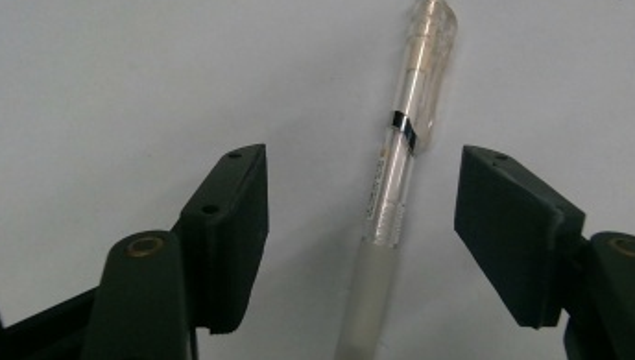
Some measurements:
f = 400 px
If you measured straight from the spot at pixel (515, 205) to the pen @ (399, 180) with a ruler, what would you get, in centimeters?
The pen @ (399, 180) lies at a distance from the spot at pixel (515, 205) of about 5.0 centimeters.

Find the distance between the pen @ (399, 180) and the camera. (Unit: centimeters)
The pen @ (399, 180) sits 12.7 centimeters from the camera.

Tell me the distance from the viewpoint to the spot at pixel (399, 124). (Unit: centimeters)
The camera is separated from the spot at pixel (399, 124) by 12.9 centimeters.

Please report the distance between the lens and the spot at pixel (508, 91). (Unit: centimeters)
The camera sees the spot at pixel (508, 91) at a depth of 13.4 centimeters.

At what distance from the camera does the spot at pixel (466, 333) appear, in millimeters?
Measured from the camera, the spot at pixel (466, 333) is 123 millimeters away.

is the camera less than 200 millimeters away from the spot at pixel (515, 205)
yes

